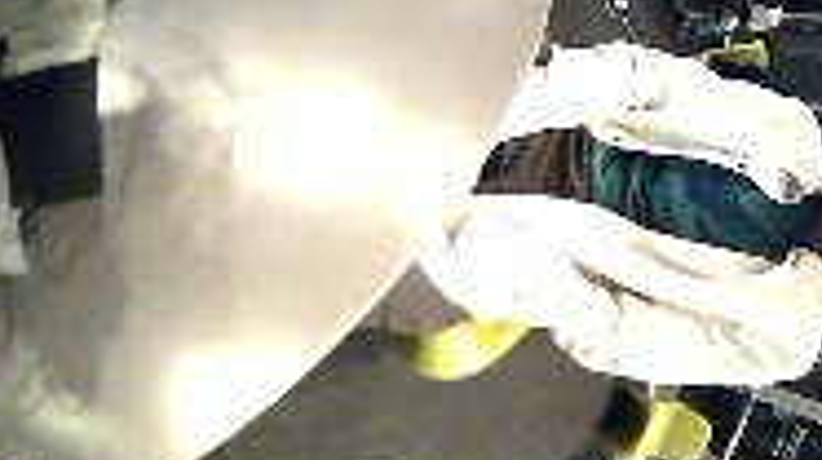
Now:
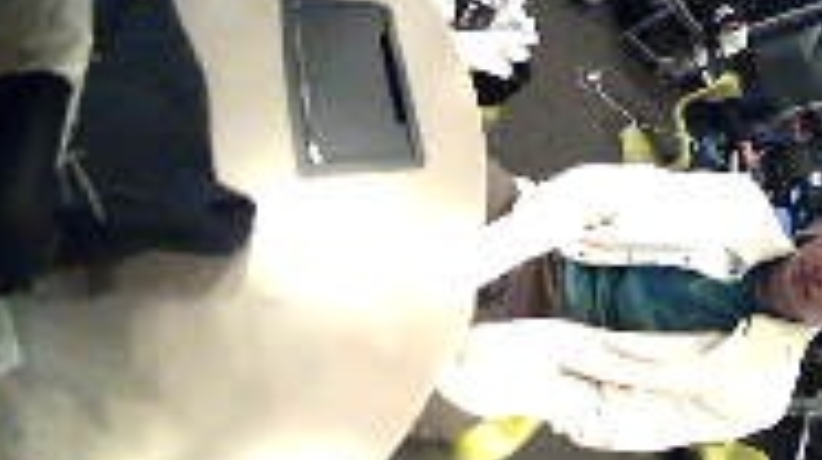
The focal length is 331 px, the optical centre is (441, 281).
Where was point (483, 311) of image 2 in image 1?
[489, 181]
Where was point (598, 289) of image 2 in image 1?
[632, 181]
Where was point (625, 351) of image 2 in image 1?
[656, 255]
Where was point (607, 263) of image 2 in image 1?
[649, 151]
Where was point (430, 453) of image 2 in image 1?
[394, 354]
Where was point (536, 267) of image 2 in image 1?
[559, 143]
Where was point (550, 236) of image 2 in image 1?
[584, 105]
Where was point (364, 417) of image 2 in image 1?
[324, 237]
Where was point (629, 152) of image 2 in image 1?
hidden
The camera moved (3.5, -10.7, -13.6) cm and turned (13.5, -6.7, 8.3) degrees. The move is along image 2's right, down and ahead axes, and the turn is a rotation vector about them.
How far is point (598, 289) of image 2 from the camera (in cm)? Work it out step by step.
Match in image 1: (632, 181)
Lens distortion: too large to triangulate
Depth by eye ≈ 60.0 cm
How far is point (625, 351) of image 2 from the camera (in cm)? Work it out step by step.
Match in image 1: (656, 255)
Lens distortion: too large to triangulate
Depth by eye ≈ 50.1 cm
